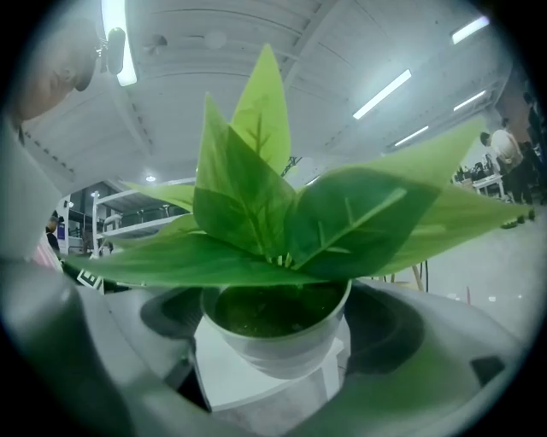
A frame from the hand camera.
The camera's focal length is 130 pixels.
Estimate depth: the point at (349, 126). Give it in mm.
About 2327mm.

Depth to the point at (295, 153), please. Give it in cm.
270.5cm from the camera.

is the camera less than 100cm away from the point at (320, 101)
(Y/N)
N.

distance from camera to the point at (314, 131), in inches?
The depth is 95.2in.

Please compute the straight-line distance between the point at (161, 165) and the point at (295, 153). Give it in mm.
Roughly 2793mm.

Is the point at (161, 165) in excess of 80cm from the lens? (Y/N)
Y.

